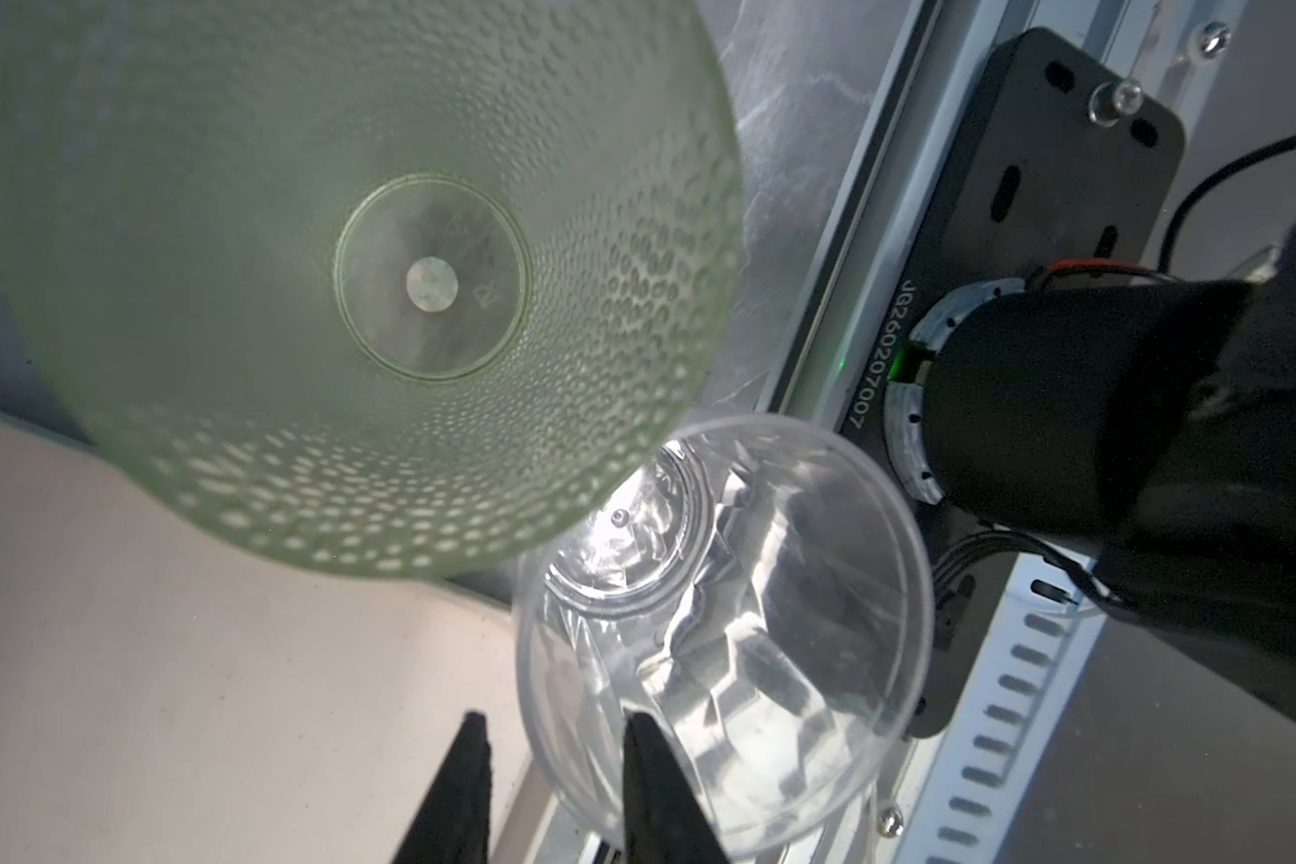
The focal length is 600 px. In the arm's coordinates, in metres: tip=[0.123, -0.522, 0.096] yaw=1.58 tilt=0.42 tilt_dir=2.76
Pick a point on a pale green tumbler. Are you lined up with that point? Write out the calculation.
Pale green tumbler: pixel (365, 257)
Where the gripper would land: (509, 577)
Gap right in the image ≈ -0.036 m
Gap up in the image ≈ 0.082 m
Image right, in the arm's axes = (cos(yaw), sin(yaw)) = (cos(1.58), sin(1.58)) = (-0.009, 1.000)
Image up, in the arm's axes = (-sin(yaw), cos(yaw)) = (-1.000, -0.009)
Move = gap right × image right + gap up × image up = -0.036 × (-0.009, 1.000) + 0.082 × (-1.000, -0.009) = (-0.082, -0.037) m
Goal = tip + move = (0.123, -0.522) + (-0.082, -0.037) = (0.041, -0.559) m
Length of the move = √((-0.082)² + (-0.037)²) = 0.090 m
Lined up (within 0.02 m)? 0.090 ≥ 0.02, so no
